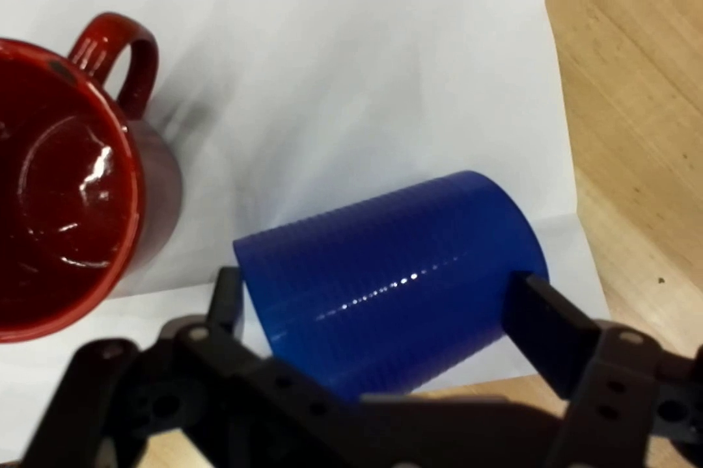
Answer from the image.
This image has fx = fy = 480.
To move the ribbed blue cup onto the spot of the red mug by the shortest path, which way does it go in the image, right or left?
Left
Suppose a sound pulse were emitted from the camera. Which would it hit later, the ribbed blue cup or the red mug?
The red mug
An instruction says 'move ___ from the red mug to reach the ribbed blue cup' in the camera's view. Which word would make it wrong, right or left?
Left
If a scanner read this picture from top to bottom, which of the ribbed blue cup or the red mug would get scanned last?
The ribbed blue cup
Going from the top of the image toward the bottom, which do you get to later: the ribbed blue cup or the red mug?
The ribbed blue cup
